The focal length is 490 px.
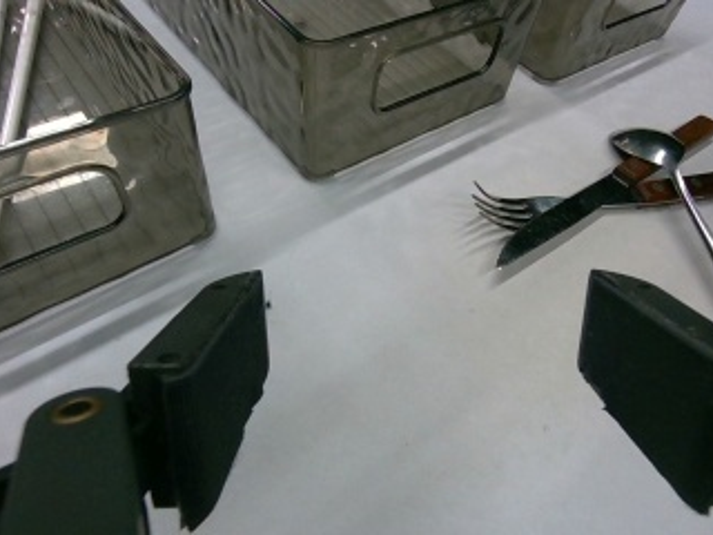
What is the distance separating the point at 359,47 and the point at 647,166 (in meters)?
0.18

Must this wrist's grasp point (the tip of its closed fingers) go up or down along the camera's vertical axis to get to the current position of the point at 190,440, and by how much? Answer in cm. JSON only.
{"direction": "down", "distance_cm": 1.7}

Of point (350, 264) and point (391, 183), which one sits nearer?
point (350, 264)

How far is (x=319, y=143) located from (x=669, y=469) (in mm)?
192

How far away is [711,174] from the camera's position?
0.859 feet

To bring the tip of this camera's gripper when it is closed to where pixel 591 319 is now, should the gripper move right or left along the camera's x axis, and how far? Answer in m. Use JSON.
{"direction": "right", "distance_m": 0.030}

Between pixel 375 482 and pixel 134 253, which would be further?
pixel 134 253

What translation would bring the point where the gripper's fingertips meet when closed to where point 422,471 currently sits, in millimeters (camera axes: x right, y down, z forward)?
(7, 66, 60)

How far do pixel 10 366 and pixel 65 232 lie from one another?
0.06m

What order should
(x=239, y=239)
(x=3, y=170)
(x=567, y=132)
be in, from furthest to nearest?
1. (x=567, y=132)
2. (x=239, y=239)
3. (x=3, y=170)

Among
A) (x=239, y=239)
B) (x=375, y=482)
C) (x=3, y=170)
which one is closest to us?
(x=3, y=170)

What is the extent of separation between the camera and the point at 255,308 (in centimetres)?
9.4

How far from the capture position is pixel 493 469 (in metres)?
0.17

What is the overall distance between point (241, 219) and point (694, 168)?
26.7cm

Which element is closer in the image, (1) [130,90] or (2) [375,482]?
(2) [375,482]

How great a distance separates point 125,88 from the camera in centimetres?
25.3

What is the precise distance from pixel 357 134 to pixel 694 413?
7.77 inches

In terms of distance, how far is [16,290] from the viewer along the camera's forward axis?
18.0cm

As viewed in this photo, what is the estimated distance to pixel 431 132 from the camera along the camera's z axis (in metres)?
0.28

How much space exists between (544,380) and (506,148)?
0.14m

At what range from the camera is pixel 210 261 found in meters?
0.22

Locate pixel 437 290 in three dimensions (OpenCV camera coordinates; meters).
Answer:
(0.037, 0.011, 0.218)

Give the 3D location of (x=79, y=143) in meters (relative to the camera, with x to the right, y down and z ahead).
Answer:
(-0.085, -0.038, 0.153)

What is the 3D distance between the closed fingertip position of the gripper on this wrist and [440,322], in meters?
0.10

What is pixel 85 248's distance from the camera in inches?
7.27

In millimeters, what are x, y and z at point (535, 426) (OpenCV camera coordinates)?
(70, 62, 184)

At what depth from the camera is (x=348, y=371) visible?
193mm
